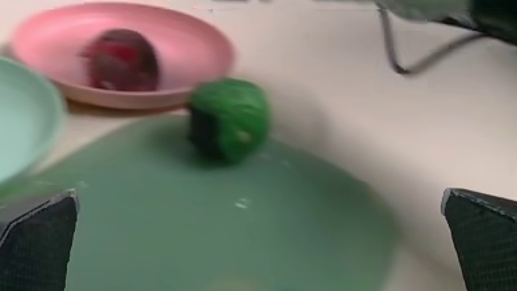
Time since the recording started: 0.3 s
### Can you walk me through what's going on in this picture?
A gripper with two dark, textured fingers is poised over a pale tabletop. Below it lies a large flat green surface with a shiny green rounded object near its far edge, and behind that is a pink plate holding a dark red object. Part of a pale green dish shows on the left, and a dark cable and some dark green equipment are at the top right.

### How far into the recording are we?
0.3 s

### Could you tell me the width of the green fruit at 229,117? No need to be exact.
0.05 m

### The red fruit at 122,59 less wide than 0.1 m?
Yes

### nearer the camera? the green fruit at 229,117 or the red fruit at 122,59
The green fruit

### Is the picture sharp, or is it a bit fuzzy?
It is rather fuzzy, with soft edges on the objects and little fine detail.

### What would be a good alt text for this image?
A robot gripper's view of a rounded green object on a green surface, with a dark red object on a pink plate behind it.

